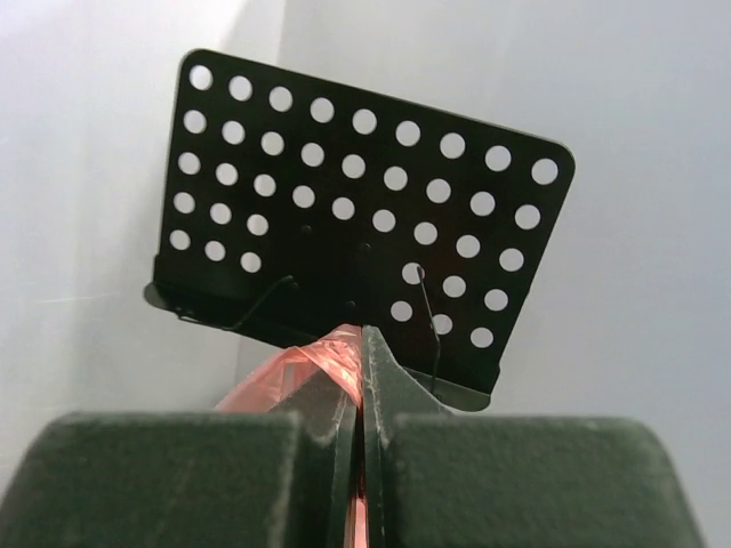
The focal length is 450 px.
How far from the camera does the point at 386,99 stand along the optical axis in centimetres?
41.9

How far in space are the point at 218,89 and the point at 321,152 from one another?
0.121 metres

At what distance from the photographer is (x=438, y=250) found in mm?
443

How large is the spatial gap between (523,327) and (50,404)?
724 millimetres

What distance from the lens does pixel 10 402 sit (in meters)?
0.645

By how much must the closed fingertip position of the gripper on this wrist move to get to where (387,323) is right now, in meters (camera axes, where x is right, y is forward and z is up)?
(0.024, 0.324, -0.028)

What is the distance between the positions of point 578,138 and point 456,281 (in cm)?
25.2

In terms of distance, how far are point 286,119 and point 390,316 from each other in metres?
0.224

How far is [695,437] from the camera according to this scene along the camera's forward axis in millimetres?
505

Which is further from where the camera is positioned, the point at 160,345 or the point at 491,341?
the point at 160,345

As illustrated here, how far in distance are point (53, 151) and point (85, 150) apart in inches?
1.48

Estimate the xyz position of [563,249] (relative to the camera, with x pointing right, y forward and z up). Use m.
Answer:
(0.248, 0.560, 0.037)

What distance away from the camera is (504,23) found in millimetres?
559

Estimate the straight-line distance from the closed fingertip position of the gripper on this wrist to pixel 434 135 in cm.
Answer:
31.4

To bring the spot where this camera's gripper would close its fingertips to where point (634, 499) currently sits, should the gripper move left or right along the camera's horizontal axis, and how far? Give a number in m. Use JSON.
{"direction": "right", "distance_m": 0.020}

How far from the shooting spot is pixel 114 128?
0.607 m

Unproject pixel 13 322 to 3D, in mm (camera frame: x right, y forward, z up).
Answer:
(-481, 605, -59)

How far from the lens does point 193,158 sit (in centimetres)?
46.4

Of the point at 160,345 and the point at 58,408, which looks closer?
the point at 58,408

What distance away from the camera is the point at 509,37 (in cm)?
55.8

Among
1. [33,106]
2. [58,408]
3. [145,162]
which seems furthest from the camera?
[58,408]

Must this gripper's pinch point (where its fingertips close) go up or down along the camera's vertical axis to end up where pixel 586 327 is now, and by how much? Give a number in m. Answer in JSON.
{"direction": "down", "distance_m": 0.041}

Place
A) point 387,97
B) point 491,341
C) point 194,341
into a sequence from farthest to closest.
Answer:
point 194,341, point 491,341, point 387,97

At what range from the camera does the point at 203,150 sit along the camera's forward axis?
18.16 inches

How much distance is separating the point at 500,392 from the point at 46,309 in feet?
2.162

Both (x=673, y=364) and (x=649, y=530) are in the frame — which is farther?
(x=673, y=364)

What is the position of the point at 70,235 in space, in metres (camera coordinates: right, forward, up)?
(-0.410, 0.616, 0.060)
